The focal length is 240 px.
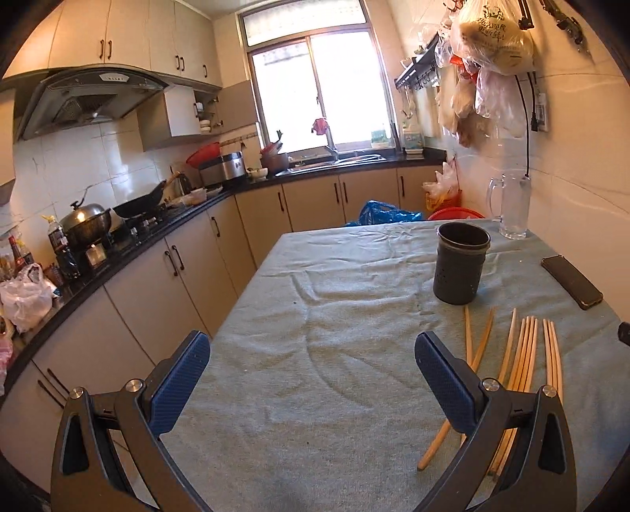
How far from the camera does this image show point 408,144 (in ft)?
5.27

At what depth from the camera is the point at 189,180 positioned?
1.76 metres

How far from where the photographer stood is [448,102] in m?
0.83

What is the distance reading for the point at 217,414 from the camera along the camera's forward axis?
8.39 inches

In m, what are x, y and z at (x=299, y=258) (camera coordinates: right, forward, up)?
(-0.031, 0.531, 0.007)

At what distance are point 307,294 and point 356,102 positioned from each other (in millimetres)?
1935

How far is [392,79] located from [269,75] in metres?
1.07

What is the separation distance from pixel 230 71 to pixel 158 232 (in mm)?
1706

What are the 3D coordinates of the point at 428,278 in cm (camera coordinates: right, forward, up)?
(19.7, 37.9, -2.8)

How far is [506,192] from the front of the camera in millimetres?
417

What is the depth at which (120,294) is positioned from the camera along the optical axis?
65.5 centimetres

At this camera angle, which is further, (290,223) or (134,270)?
(290,223)

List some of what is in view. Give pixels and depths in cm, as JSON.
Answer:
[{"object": "grey-green tablecloth", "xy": [335, 355], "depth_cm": 27.8}, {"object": "dark grey utensil holder", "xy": [459, 264], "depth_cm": 27.9}]

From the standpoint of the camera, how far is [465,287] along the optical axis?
11.41 inches

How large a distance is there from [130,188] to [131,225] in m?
0.47

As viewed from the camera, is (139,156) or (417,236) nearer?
(417,236)

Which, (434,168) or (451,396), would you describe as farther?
(434,168)

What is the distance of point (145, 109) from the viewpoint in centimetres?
110.3
